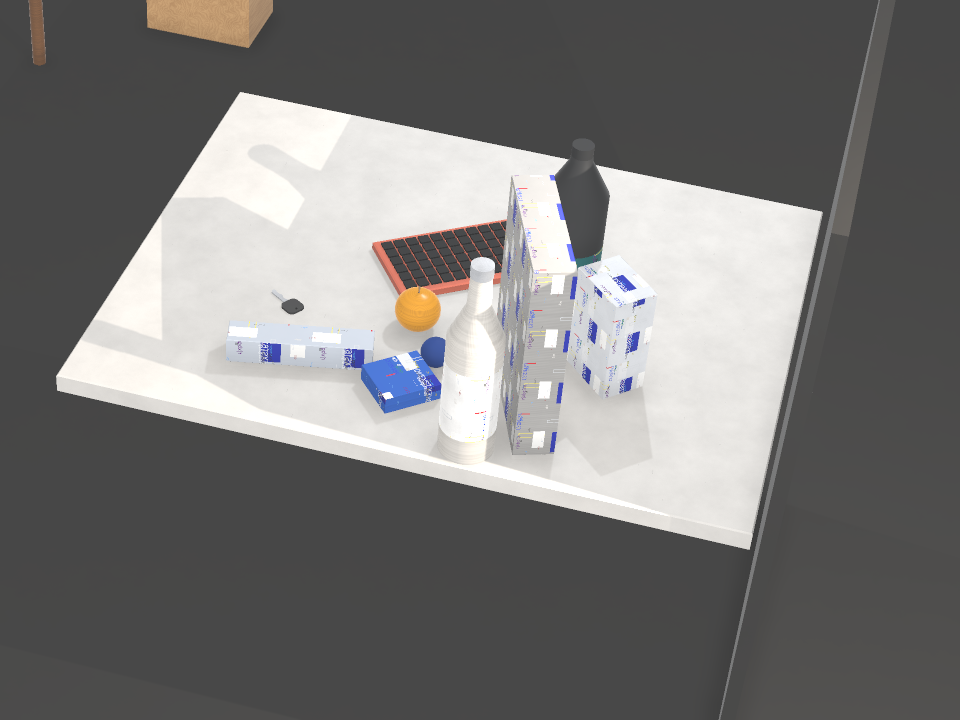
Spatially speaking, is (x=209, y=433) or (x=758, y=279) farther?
(x=209, y=433)

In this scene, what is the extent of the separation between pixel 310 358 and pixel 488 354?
0.336 metres

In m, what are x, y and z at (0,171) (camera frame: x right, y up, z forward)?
(-0.964, 0.379, 4.202)

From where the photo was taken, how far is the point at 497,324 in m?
2.615

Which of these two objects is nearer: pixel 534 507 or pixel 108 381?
pixel 108 381

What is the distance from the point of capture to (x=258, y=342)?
9.278 ft

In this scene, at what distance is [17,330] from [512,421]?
4.633 ft

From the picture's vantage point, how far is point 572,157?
276.8cm

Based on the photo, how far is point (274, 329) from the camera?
285.0 centimetres

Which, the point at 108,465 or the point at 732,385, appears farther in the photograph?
the point at 108,465

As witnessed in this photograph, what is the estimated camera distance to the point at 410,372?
2821mm

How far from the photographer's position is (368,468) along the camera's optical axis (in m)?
3.617

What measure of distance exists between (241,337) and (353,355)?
0.154 meters

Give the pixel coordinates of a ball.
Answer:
(433, 352)

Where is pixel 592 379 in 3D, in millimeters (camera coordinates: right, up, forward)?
(154, -27, 2856)

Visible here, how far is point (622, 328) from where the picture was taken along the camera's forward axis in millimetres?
2777

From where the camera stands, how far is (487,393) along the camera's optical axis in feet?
8.711

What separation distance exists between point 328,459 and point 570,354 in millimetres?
850
